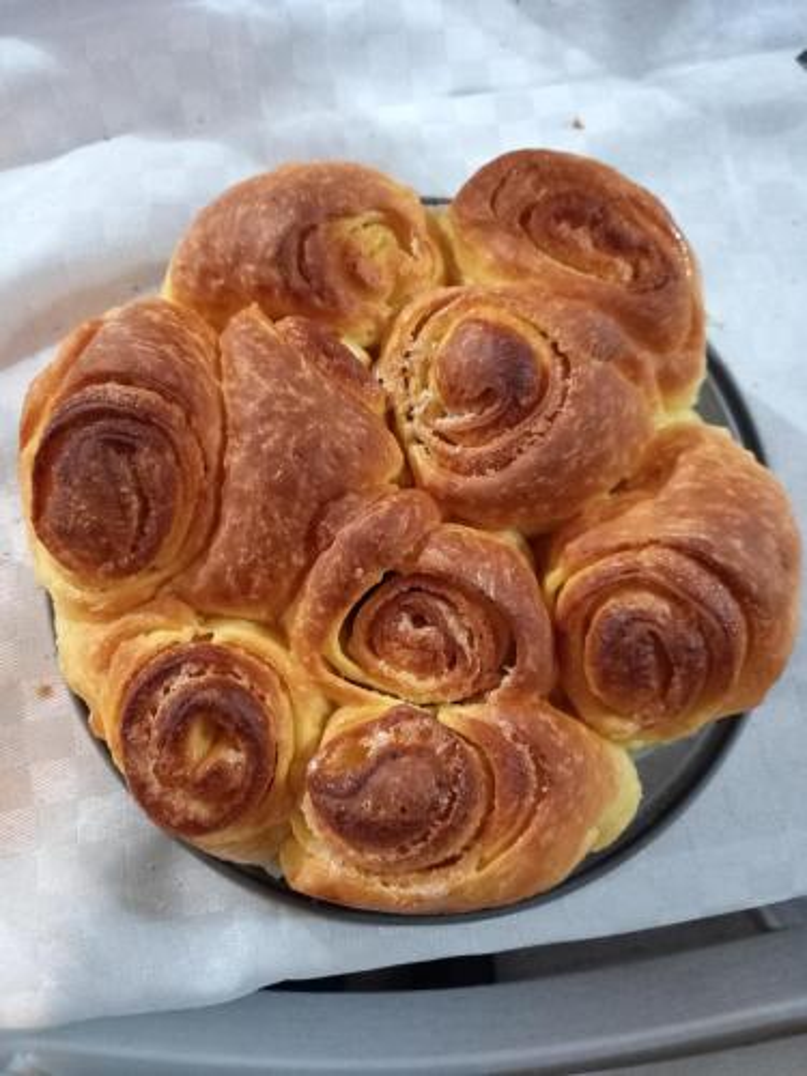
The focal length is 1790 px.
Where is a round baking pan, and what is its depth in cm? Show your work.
Pixel: (655, 767)
Edges: (377, 922), (758, 457)
Size in the image = √((758 - 377)² + (922 - 457)²) = 601 px
Real size ≈ 21.0 cm
Depth = focal length × real size / size in the image = 1790 × 21.0 / 601 = 62.5 cm
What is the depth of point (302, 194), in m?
0.588
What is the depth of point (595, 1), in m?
0.779
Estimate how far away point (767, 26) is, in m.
0.779
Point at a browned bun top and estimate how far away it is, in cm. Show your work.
Pixel: (125, 444)
Edges: (100, 584), (151, 300)
Size in the image = √((151 - 100)² + (584 - 300)²) = 289 px
Real size ≈ 8.9 cm
Depth = focal length × real size / size in the image = 1790 × 8.9 / 289 = 55.1 cm
